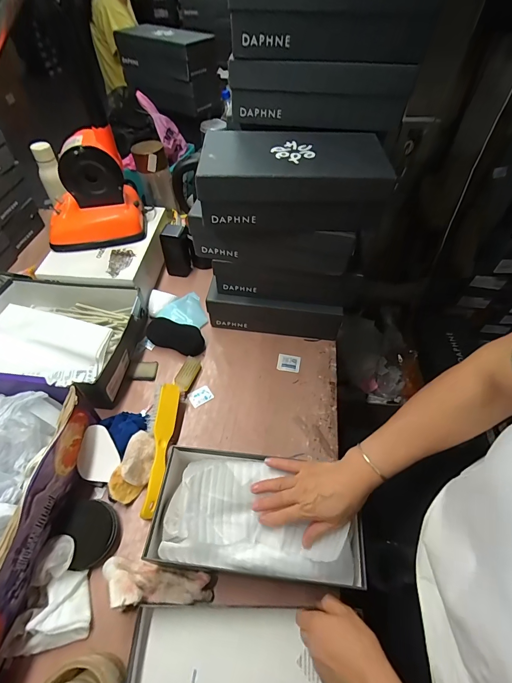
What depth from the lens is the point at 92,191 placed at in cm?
73.5

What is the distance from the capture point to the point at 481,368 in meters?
0.379

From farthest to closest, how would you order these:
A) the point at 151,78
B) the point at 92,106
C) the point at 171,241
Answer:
the point at 151,78
the point at 171,241
the point at 92,106

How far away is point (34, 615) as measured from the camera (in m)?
0.443

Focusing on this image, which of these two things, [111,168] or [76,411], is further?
[111,168]

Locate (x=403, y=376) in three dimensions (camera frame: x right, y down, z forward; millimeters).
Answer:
(466, 111, 1063)

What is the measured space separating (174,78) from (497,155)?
926mm

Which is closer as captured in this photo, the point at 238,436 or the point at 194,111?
the point at 238,436

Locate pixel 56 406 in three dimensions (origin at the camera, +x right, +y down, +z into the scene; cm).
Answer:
(-32.5, 10.5, 54.8)

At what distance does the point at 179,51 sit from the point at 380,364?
108.3cm

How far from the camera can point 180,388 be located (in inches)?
26.34

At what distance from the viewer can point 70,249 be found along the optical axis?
2.560 feet

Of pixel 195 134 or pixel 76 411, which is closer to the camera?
pixel 76 411

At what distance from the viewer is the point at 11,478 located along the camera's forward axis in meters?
0.516

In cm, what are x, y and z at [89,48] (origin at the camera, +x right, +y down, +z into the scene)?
(-69.0, -121.3, 139.5)

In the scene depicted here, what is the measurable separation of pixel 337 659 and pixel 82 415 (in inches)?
19.12

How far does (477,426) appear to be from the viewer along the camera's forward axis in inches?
15.49

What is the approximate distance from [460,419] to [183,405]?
0.465 metres

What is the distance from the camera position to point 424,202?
3.005ft

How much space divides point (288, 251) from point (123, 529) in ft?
1.779

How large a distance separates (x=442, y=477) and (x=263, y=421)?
1.062 feet

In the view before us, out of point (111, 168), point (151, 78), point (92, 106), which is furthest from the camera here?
point (151, 78)

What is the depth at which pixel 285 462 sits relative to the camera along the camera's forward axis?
0.508 metres
